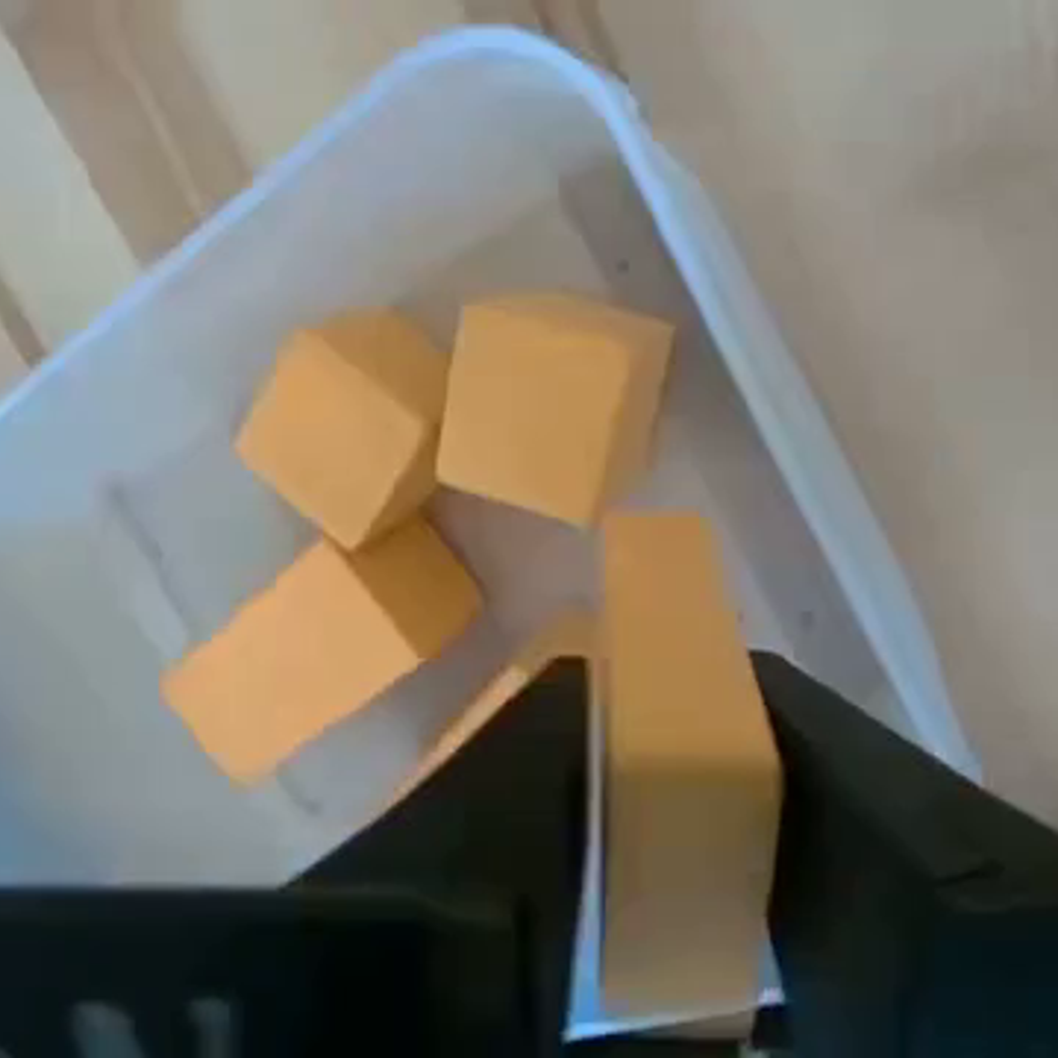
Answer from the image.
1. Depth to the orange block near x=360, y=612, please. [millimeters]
174 mm
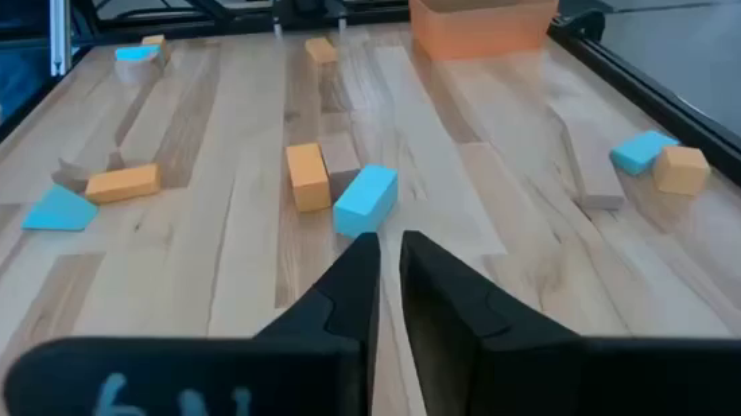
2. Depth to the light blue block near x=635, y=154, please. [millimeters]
400 mm
